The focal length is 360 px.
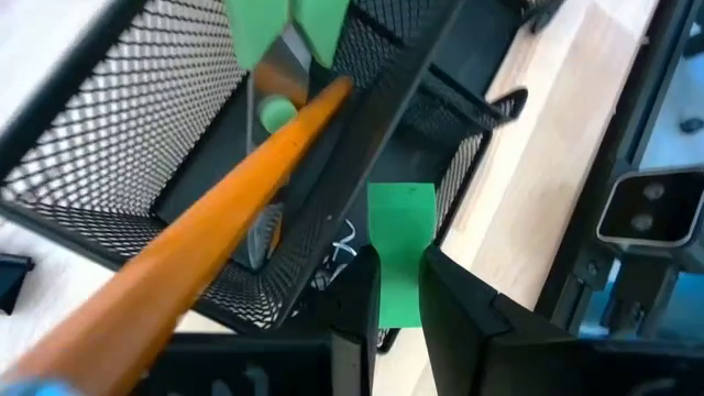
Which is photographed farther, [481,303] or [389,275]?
[389,275]

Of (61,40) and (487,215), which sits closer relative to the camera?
(61,40)

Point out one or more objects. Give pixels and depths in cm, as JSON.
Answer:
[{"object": "small green eraser", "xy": [398, 238], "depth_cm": 10.1}]

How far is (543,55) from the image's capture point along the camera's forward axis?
22.4 centimetres

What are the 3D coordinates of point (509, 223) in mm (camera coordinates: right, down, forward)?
(89, 13, 204)

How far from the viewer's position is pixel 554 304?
200 mm

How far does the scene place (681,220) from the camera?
0.17m

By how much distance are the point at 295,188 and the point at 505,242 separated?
0.12 metres

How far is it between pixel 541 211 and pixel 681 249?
6.5cm

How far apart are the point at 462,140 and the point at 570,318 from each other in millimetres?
119

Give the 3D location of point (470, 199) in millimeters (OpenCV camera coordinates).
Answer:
(64, -1, 198)

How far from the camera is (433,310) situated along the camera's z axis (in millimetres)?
76

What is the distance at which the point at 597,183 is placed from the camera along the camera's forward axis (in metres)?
0.22

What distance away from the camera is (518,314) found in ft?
0.21

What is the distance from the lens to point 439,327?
72mm

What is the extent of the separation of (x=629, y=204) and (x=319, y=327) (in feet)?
0.68

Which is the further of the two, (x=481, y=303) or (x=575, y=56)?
(x=575, y=56)

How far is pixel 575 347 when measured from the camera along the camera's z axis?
0.115 feet
